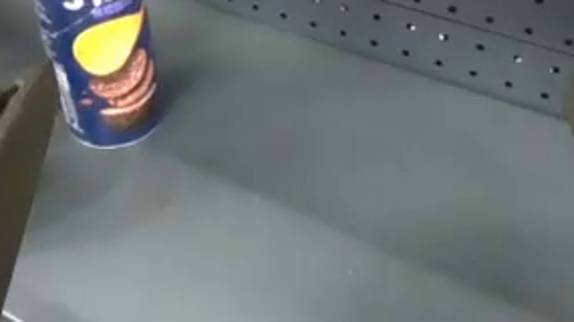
**What's the distance from my viewpoint to the surface at [313, 113], in cm? Format: JSON**
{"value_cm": 45.3}

**What is the Euclidean distance between the surface at [423, 216] and the surface at [129, 153], in cm? Format: JSON**
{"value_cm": 18.7}

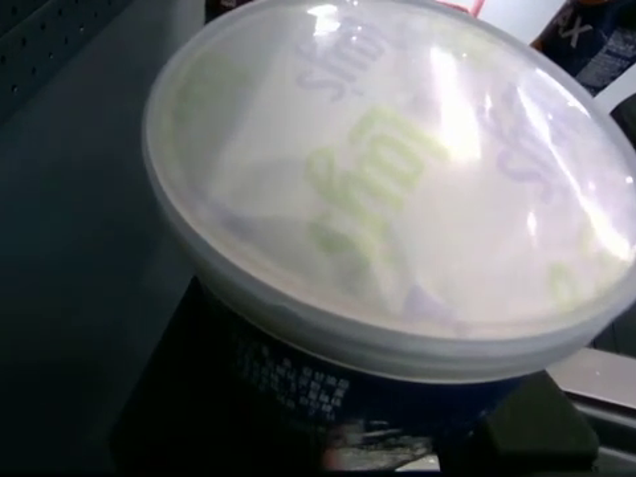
**What's the distance from my viewpoint to the surface at [68, 118], in cm? Format: JSON**
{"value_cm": 33.4}

**What is the Euclidean distance between the surface at [25, 319] and the surface at [137, 184], in cm? Format: JSON**
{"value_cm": 11.7}

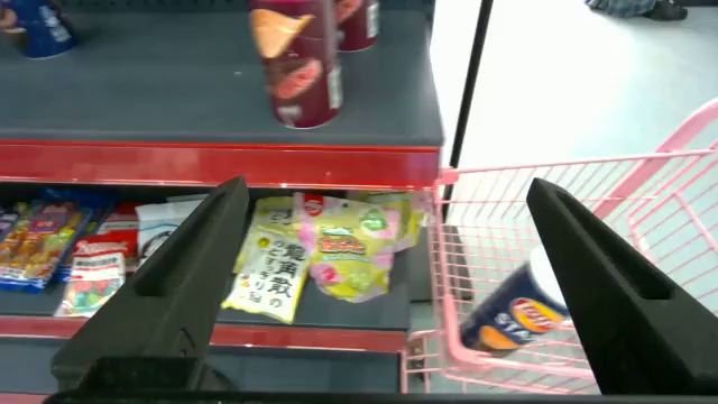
**What's the distance from my viewpoint to the surface at [576, 244], in cm? Format: JSON**
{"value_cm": 9.7}

**What is the Euclidean distance between the surface at [250, 51] and the surface at [35, 47], in cm? Format: JSON**
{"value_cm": 25.0}

